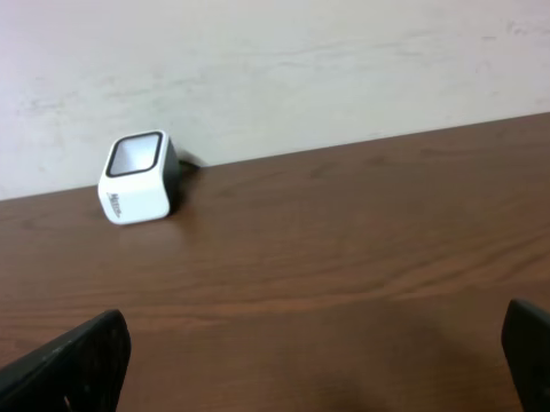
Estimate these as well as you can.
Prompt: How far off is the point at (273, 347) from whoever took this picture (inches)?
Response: Looks like 11.7in.

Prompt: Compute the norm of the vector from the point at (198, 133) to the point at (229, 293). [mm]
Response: Around 321mm.

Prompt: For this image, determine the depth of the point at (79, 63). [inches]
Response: Somewhere near 22.0in.

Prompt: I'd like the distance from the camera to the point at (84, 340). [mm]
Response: Approximately 82mm.

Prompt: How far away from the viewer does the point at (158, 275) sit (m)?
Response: That's 0.409m.

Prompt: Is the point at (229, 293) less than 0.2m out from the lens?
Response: No.

